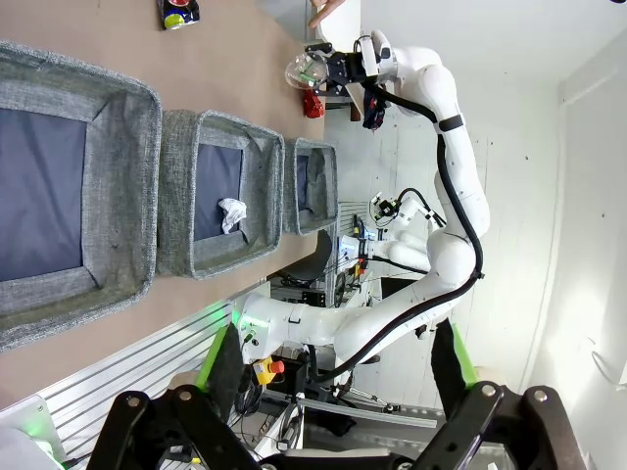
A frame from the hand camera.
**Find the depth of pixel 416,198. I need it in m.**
approximately 1.989 meters

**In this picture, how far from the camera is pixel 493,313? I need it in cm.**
approximately 346.1 centimeters

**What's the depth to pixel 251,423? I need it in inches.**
approximately 44.0 inches

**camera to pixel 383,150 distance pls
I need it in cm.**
approximately 375.2 centimeters

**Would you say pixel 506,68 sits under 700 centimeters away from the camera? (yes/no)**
yes

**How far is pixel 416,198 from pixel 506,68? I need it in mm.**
approximately 2116 millimeters

